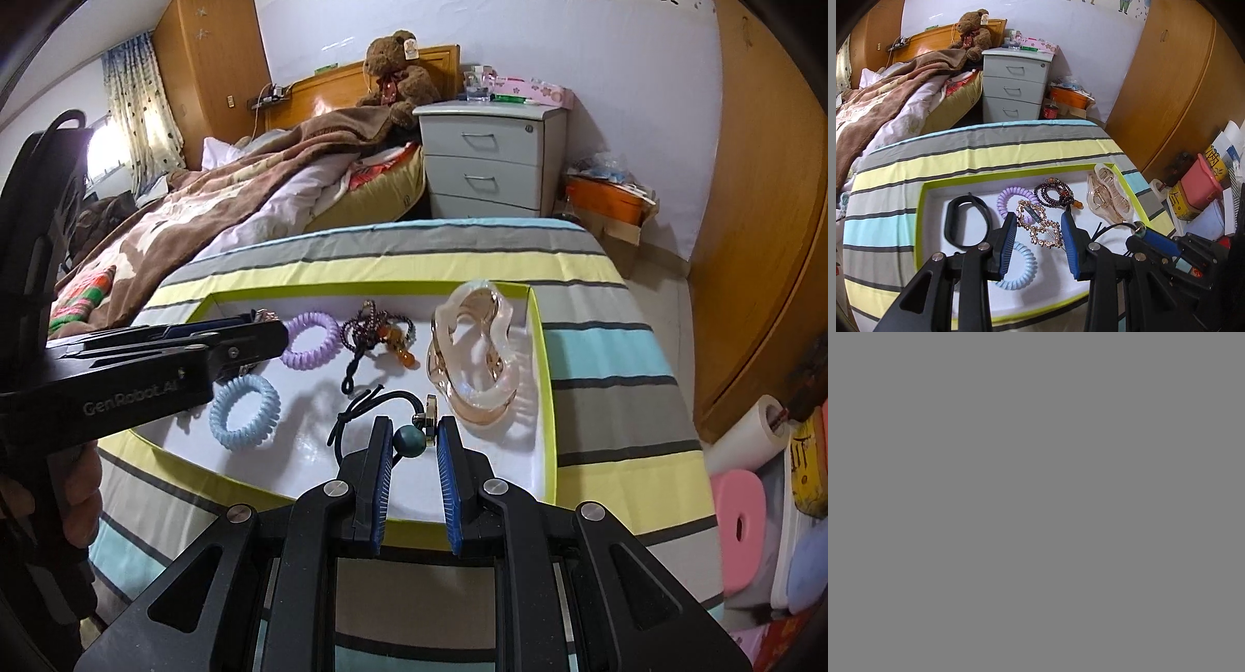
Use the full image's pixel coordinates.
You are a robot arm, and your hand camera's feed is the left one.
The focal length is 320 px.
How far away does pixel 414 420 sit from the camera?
0.12 m

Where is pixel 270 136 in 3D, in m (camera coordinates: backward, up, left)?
(-1.423, 1.232, 0.828)

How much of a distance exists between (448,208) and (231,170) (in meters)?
0.95

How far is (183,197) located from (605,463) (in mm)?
1731

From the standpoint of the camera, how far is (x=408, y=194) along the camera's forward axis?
3.061ft

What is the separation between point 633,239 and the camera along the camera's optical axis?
82.6 cm

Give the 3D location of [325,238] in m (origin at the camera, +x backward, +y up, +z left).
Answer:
(-0.348, 0.128, 0.101)

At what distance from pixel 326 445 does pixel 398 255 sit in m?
0.20

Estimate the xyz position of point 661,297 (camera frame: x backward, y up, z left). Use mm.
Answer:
(-899, 183, -917)

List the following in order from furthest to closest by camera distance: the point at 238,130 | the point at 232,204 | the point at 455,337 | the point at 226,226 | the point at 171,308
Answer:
the point at 238,130
the point at 232,204
the point at 226,226
the point at 171,308
the point at 455,337

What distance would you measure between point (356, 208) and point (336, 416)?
2.532 ft

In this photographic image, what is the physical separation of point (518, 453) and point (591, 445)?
0.04 metres

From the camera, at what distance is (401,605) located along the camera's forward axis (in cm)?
11.1

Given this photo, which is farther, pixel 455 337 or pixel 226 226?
pixel 226 226

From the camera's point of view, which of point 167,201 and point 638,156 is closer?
point 638,156

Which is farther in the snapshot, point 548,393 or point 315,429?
point 315,429

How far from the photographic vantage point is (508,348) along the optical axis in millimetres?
161

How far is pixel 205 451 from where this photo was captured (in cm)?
17.4

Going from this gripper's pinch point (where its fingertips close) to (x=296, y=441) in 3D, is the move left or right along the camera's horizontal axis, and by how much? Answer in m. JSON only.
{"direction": "left", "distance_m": 0.070}

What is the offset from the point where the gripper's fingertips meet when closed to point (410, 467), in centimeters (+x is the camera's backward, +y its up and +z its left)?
(-3.0, -2.6, 0.2)

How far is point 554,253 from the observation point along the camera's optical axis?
27.5 centimetres

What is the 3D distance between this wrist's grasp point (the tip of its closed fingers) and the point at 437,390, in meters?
0.06

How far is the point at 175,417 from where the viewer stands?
7.70 inches

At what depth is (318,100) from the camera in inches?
52.54

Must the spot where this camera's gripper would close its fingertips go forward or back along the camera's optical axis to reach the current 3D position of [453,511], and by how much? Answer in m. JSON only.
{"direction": "back", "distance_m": 0.056}

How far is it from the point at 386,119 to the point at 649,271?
3.804 ft

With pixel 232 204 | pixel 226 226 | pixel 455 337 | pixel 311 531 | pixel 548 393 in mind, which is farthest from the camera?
pixel 232 204
